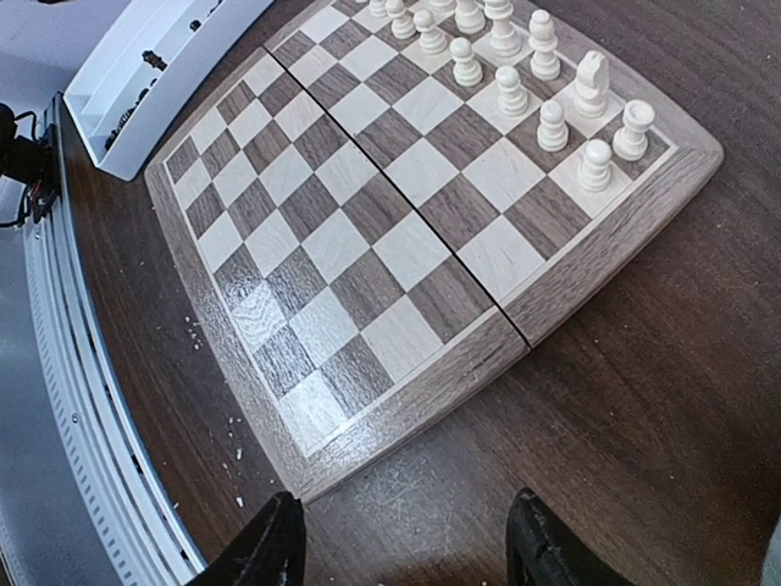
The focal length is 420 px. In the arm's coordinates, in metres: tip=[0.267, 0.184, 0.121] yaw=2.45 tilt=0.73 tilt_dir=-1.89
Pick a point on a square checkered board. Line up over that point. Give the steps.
Square checkered board: pixel (343, 293)
Spot straight below the gripper: (472, 452)
Offset right in the image ≈ -0.058 m
Offset up in the image ≈ 0.081 m
Image right, in the arm's axes = (cos(yaw), sin(yaw)) = (cos(2.45), sin(2.45)) = (-0.770, 0.638)
Image up, in the arm's axes = (-sin(yaw), cos(yaw)) = (-0.638, -0.770)
Move = offset right · image right + offset up · image up = -0.058 · (-0.770, 0.638) + 0.081 · (-0.638, -0.770) = (-0.007, -0.099) m
Goal = tip + move = (0.267, 0.184) + (-0.007, -0.099) = (0.260, 0.085) m
Length of the move = √((-0.007)² + (-0.099)²) = 0.099 m
Already lined up (within 0.02 m)? 0.099 ≥ 0.02, so no
